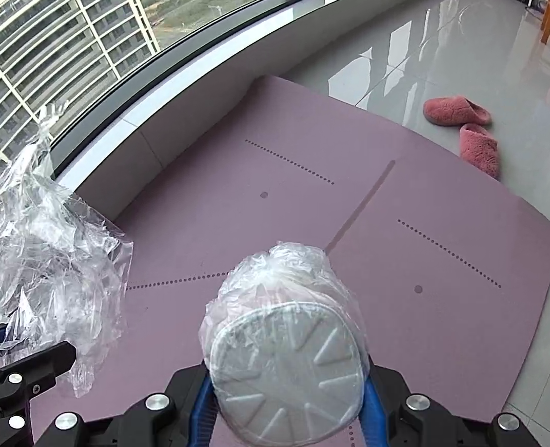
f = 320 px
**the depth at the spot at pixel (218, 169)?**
0.776 metres

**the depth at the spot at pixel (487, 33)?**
1.156 metres

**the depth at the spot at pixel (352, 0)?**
1.027 metres

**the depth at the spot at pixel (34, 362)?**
0.103 metres

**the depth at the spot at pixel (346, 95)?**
0.890 metres

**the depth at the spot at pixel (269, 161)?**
0.765 metres

